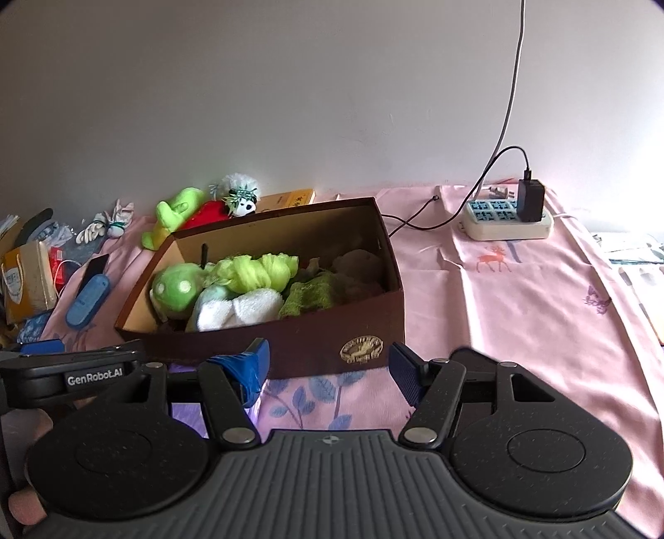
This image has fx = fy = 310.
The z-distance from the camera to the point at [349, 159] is 668 mm.
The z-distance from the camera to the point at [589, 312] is 317 mm.
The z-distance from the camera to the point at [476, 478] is 42 mm.
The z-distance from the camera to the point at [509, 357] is 307 mm.
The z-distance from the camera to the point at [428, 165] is 653 mm.
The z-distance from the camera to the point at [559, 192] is 630 mm.
